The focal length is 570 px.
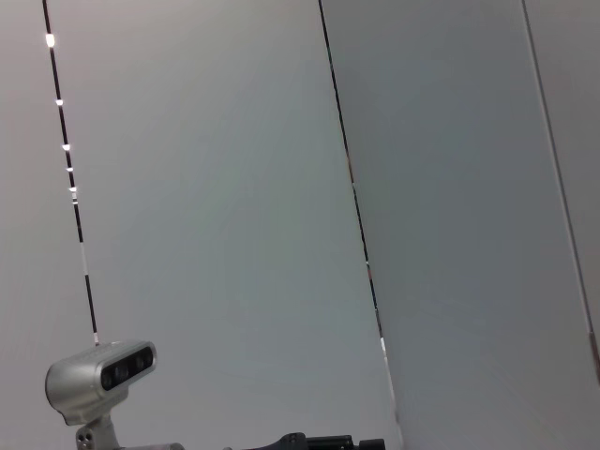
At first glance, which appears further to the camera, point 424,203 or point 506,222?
point 424,203

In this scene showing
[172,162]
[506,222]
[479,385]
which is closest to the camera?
[506,222]

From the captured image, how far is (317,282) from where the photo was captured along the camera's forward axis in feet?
2.769

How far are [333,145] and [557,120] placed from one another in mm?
413

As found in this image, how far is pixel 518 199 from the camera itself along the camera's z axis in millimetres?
564

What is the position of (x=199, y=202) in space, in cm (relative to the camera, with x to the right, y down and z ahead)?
(-14.9, -3.3, 79.2)

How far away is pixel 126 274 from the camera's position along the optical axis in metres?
0.747

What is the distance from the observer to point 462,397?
0.705 metres

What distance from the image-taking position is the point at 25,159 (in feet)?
2.365

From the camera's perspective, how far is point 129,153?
0.767 meters

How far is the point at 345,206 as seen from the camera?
87.6 cm

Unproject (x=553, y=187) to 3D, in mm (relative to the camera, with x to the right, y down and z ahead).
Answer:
(226, -35, 523)

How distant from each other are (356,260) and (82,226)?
0.394 metres

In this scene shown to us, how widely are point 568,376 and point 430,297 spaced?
22.0cm

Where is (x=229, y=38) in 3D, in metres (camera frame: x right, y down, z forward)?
(-0.113, -0.276, 0.839)

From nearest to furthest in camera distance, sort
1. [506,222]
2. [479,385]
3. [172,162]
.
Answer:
[506,222]
[479,385]
[172,162]

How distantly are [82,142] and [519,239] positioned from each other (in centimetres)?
54.9

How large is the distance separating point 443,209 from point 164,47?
1.470 feet

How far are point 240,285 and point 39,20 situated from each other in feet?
1.442

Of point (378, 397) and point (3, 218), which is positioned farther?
point (378, 397)

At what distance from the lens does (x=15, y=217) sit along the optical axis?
708 mm

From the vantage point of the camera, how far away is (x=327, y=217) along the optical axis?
86.2 cm

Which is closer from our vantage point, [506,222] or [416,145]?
[506,222]
